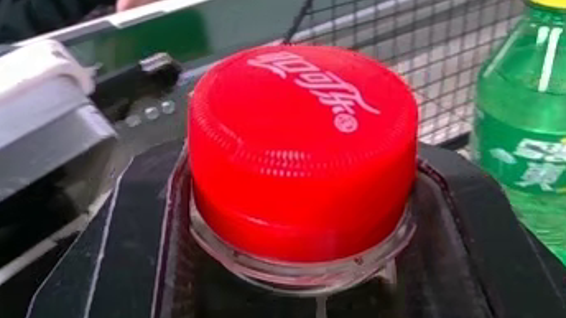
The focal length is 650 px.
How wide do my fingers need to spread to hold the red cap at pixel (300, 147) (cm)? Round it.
3 cm
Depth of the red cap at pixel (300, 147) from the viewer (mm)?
73 mm
